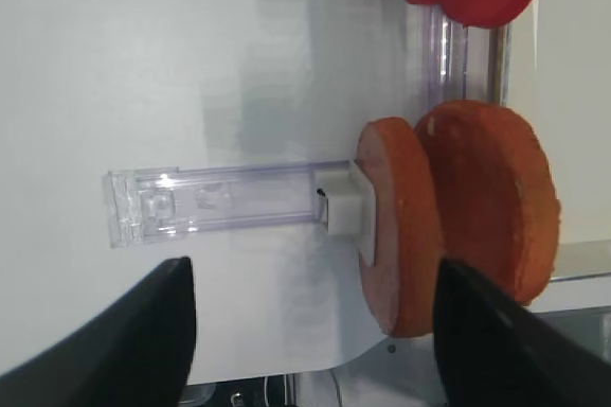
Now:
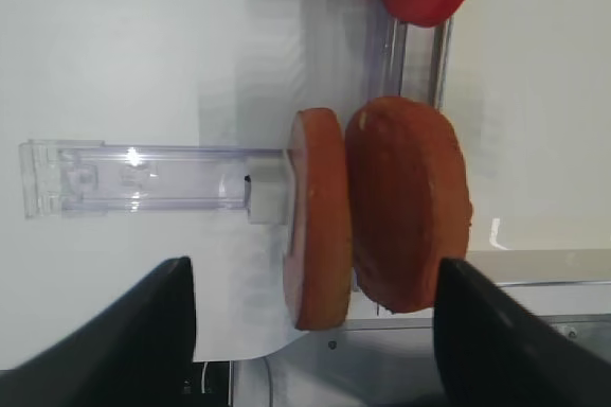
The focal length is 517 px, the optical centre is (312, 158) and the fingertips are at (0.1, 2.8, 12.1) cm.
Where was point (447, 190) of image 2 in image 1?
[534, 189]
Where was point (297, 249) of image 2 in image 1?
[383, 258]
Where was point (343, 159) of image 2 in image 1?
[427, 166]
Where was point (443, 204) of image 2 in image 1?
[531, 203]
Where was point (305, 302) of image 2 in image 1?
[402, 310]
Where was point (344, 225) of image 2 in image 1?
[435, 231]
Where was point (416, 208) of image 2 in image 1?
[502, 209]
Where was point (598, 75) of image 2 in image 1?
out of view
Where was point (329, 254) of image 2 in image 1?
[423, 261]
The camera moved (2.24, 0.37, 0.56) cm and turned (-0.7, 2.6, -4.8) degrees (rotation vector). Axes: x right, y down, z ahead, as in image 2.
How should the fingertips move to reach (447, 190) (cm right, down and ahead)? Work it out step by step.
In image 1: (534, 189)
Lens distortion: small
With the camera's turn undone = (534, 189) rotated by (0.7, -2.6, 4.8) degrees = (504, 199)
Disparity in x = 504 - 447 = 57 px
Pixels from centre = 504 - 312 = 192 px
Depth = (focal length * move right - pixels from centre * move ahead) / disparity = (517 * 2.24 - 192 * 0.56) / 57 = (1158.08 - 107.52) / 57 = 1050.56 / 57 = 18.4 cm
Right of the camera = (x - centre x) * depth / focal length = (447 - 312) * 18.4 / 517 = 4.8 cm
Down from the camera = (y - centre y) * depth / focal length = (190 - 158) * 18.4 / 517 = 1.1 cm
From the fingertips = (right, down, depth) - fingertips = (4.8, 1.1, 18.4) - (0.1, 2.8, 12.1) = (4.7, -1.7, 6.3) cm
Between the fingers? no
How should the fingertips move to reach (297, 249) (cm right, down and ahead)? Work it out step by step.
In image 1: (383, 258)
Lens distortion: small
With the camera's turn undone = (383, 258) rotated by (0.7, -2.6, 4.8) degrees = (351, 256)
Disparity in x = 351 - 297 = 54 px
Pixels from centre = 351 - 312 = 39 px
Depth = (focal length * move right - pixels from centre * move ahead) / disparity = (517 * 2.24 - 39 * 0.56) / 54 = (1158.08 - 21.84) / 54 = 1136.24 / 54 = 21.0 cm
Right of the camera = (x - centre x) * depth / focal length = (297 - 312) * 21.0 / 517 = -0.6 cm
Down from the camera = (y - centre y) * depth / focal length = (249 - 158) * 21.0 / 517 = 3.7 cm
From the fingertips = (right, down, depth) - fingertips = (-0.6, 3.7, 21.0) - (0.1, 2.8, 12.1) = (-0.7, 0.9, 8.9) cm
Between the fingers? no
